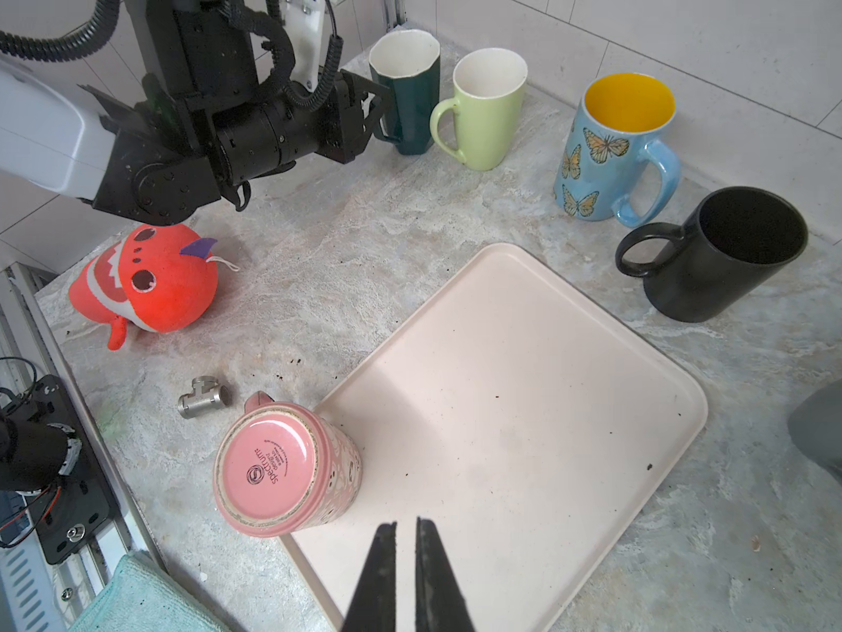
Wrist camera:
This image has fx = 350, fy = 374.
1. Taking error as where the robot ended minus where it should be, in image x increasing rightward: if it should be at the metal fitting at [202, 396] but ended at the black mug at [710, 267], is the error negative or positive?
positive
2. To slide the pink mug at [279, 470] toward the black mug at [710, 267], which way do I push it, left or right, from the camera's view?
right
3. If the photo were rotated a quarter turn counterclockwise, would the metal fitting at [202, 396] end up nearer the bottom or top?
bottom
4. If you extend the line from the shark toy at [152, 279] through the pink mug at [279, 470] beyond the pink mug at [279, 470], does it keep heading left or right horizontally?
right
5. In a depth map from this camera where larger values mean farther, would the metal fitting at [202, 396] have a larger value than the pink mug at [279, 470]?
yes
